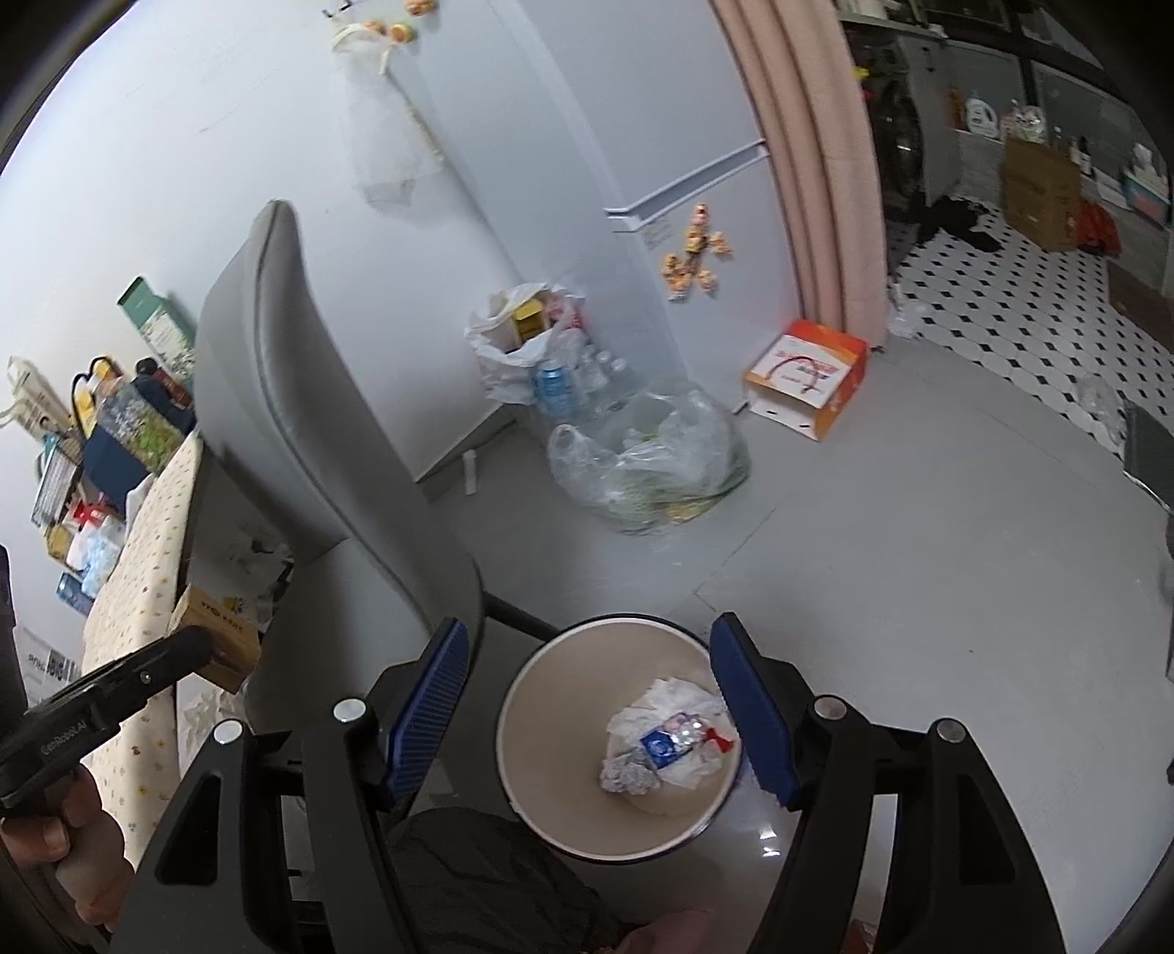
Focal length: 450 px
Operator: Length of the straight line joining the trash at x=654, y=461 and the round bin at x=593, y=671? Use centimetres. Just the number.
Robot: 44.5
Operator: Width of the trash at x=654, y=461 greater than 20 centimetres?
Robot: yes
